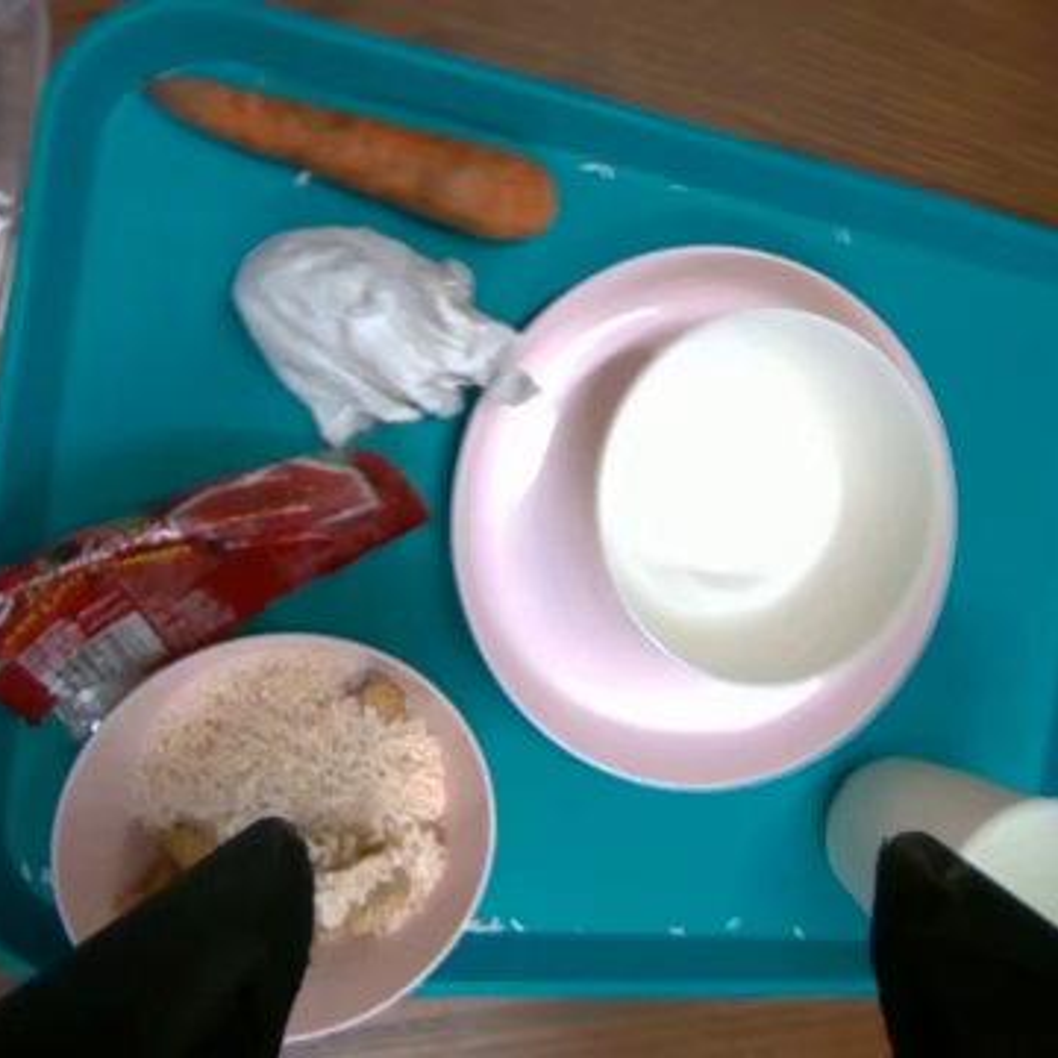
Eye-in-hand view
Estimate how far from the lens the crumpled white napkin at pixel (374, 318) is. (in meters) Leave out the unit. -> 0.270
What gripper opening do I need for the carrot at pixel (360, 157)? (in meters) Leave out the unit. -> 0.021
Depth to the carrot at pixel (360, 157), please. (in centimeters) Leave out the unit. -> 28.9
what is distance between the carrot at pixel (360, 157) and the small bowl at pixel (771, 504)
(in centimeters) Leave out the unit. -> 18.0
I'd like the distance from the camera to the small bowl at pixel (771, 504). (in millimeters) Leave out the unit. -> 347
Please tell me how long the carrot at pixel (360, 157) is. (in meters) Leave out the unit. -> 0.124
